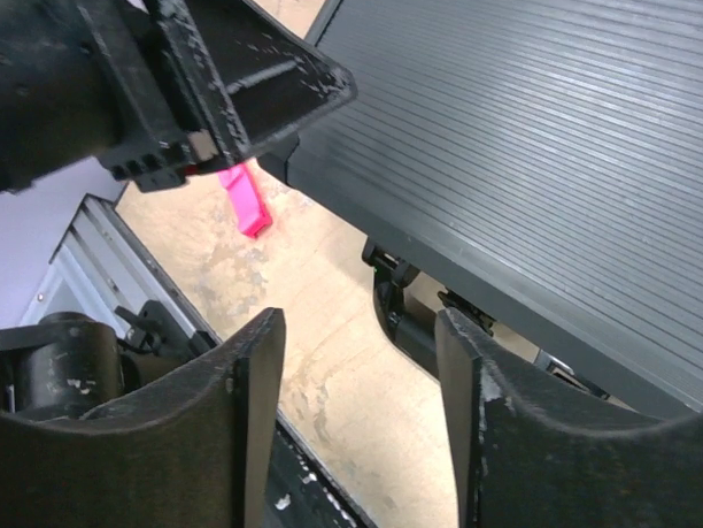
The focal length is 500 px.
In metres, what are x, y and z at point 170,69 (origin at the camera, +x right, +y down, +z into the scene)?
(-0.059, -0.063, 0.164)

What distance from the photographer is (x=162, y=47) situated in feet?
0.53

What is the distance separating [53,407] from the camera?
295 millimetres

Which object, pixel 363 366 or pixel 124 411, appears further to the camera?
pixel 363 366

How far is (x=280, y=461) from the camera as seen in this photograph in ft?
1.19

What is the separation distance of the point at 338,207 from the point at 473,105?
3.34 inches

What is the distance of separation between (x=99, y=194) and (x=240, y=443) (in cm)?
56.8

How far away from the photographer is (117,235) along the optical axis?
1.762 feet

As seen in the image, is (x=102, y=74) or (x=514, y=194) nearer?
(x=102, y=74)

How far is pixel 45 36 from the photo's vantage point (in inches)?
5.97

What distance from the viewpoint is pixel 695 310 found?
6.53 inches

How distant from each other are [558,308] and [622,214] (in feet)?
0.14

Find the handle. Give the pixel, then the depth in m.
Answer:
[403, 321], 0.309 m

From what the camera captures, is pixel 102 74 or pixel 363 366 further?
pixel 363 366

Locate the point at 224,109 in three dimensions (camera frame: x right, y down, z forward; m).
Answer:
(-0.043, -0.052, 0.170)

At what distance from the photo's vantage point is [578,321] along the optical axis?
0.19 metres

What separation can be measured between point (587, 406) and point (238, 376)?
6.0cm

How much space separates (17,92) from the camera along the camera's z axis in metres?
0.15
